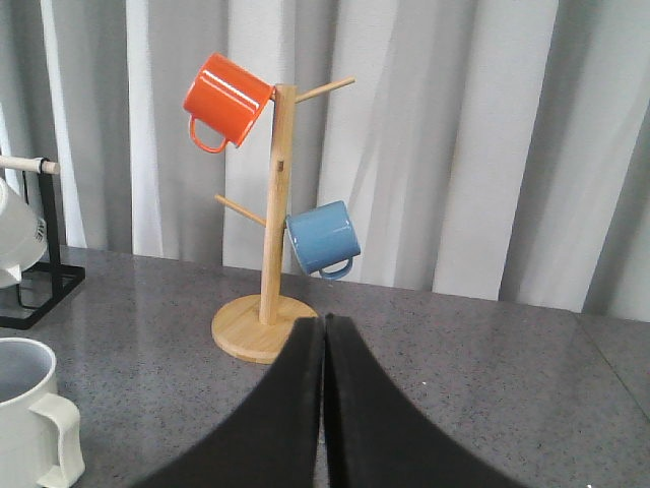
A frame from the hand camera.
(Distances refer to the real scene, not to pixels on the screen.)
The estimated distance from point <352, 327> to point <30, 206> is 60.0 cm.
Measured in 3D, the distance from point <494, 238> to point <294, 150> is 29.9 cm.
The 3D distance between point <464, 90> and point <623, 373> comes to 38.8 cm.
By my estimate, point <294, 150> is 68.6 cm from the camera.
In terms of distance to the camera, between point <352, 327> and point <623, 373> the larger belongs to point <623, 373>.
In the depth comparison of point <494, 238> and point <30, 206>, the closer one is point <30, 206>.
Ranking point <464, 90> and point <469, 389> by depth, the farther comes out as point <464, 90>.
